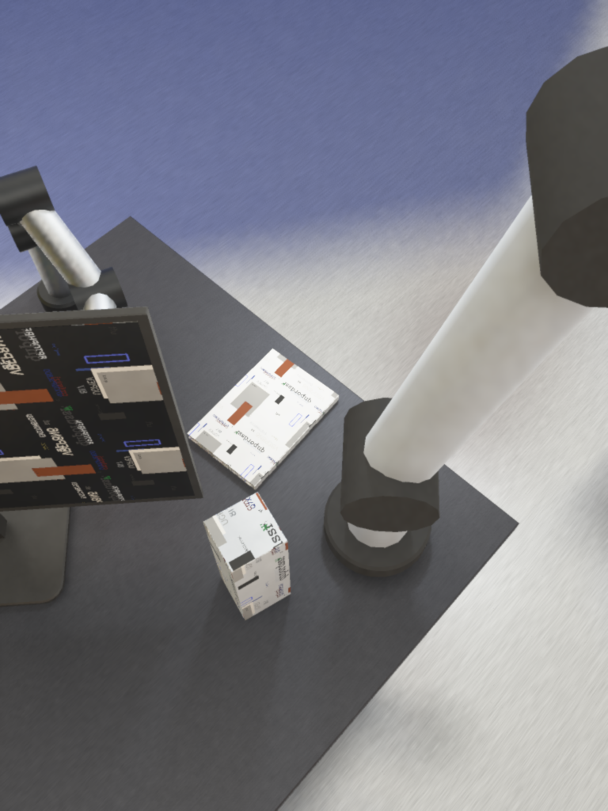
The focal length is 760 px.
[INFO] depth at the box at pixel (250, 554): 80.6cm
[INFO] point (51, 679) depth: 94.4cm
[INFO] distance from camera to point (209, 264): 234.5cm
